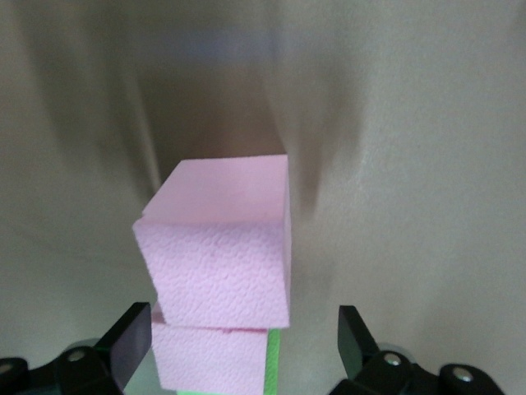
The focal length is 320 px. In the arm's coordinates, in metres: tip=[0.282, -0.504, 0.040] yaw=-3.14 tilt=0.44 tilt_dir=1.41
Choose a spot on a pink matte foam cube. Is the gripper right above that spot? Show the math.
Pink matte foam cube: at (212, 232)
Going straight down, the gripper lands at: (245, 321)
Error right in the image ≈ -0.008 m
Error up in the image ≈ 0.066 m
Image right, in the arm's axes = (cos(yaw), sin(yaw)) = (cos(-3.14), sin(-3.14)) = (-1.000, -0.002)
Image up, in the arm's axes = (-sin(yaw), cos(yaw)) = (0.002, -1.000)
Move = error right × image right + error up × image up = -0.008 × (-1.000, -0.002) + 0.066 × (0.002, -1.000) = (0.008, -0.066) m
Target = tip + move = (0.282, -0.504) + (0.008, -0.066) = (0.290, -0.570) m
Length of the move = √(0.008² + (-0.066)²) = 0.066 m
Lined up (within 0.02 m)? 0.066 ≥ 0.02, so no
